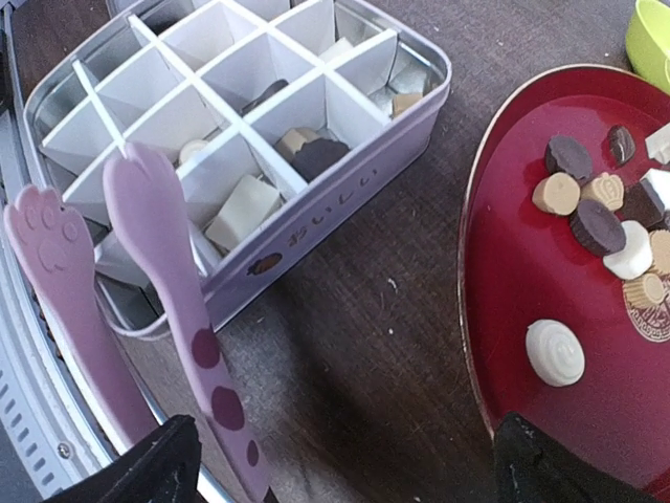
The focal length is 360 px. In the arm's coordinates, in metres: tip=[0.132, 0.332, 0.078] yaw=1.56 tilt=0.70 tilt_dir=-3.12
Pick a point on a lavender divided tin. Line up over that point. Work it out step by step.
Lavender divided tin: pixel (163, 51)
Spot straight below the gripper: (349, 404)
Offset right in the picture ≈ -0.091 m
Offset up in the picture ≈ 0.170 m
Picture right, in the arm's axes = (cos(yaw), sin(yaw)) = (cos(1.56), sin(1.56)) = (0.011, 1.000)
Picture up, in the arm's axes = (-sin(yaw), cos(yaw)) = (-1.000, 0.011)
Move = offset right × picture right + offset up × picture up = -0.091 × (0.011, 1.000) + 0.170 × (-1.000, 0.011) = (-0.171, -0.089) m
Goal = tip + move = (0.132, 0.332) + (-0.171, -0.089) = (-0.039, 0.243) m
Distance to move = √((-0.171)² + (-0.089)²) = 0.193 m
Lined up before the move (within 0.02 m)? 0.193 ≥ 0.02, so no
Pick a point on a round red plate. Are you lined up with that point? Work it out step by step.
Round red plate: pixel (525, 267)
Spot straight below the gripper: (349, 404)
Offset right in the picture ≈ 0.093 m
Offset up in the picture ≈ 0.062 m
Picture right, in the arm's axes = (cos(yaw), sin(yaw)) = (cos(1.56), sin(1.56)) = (0.011, 1.000)
Picture up, in the arm's axes = (-sin(yaw), cos(yaw)) = (-1.000, 0.011)
Move = offset right × picture right + offset up × picture up = 0.093 × (0.011, 1.000) + 0.062 × (-1.000, 0.011) = (-0.061, 0.094) m
Goal = tip + move = (0.132, 0.332) + (-0.061, 0.094) = (0.071, 0.426) m
Distance to move = √((-0.061)² + 0.094²) = 0.112 m
Lined up (within 0.02 m)? 0.112 ≥ 0.02, so no
